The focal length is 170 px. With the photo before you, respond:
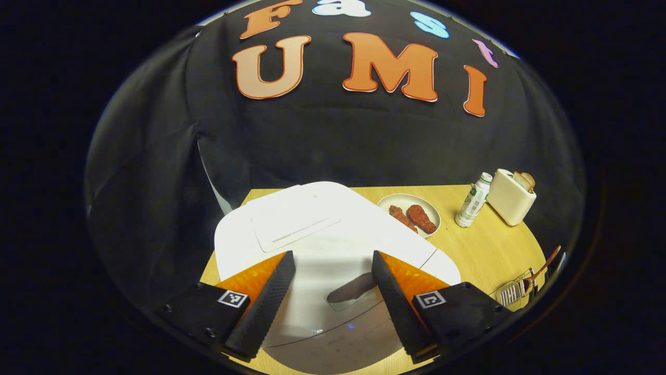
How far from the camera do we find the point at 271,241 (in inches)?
7.06

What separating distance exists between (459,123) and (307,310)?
81.0cm

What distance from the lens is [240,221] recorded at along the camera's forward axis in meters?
0.210

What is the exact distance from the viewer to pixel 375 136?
578mm

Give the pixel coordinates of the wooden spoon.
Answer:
(543,269)

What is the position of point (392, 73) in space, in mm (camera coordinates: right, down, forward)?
(210, -460, 415)

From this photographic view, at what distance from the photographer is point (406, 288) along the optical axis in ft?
0.270

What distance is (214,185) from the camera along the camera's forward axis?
745 mm

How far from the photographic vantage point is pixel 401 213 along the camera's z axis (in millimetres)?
462

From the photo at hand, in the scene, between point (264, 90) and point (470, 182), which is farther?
point (470, 182)

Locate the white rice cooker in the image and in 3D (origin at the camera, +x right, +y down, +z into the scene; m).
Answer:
[333,244], at (0.001, 0.069, 0.175)

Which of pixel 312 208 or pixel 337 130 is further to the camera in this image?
pixel 337 130

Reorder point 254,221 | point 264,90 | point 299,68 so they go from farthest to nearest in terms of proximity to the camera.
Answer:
point 264,90 > point 299,68 > point 254,221

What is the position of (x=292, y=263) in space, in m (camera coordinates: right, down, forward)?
(-0.039, 0.081, 0.142)

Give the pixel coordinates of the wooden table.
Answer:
(489, 244)

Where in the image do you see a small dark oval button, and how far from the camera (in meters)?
(354, 288), 0.126 meters

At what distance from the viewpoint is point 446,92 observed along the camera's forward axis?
42.6 cm

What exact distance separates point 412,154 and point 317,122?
1.315 ft

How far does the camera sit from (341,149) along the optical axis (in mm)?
620

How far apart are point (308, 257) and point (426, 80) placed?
0.706m

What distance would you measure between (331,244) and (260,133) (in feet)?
2.021
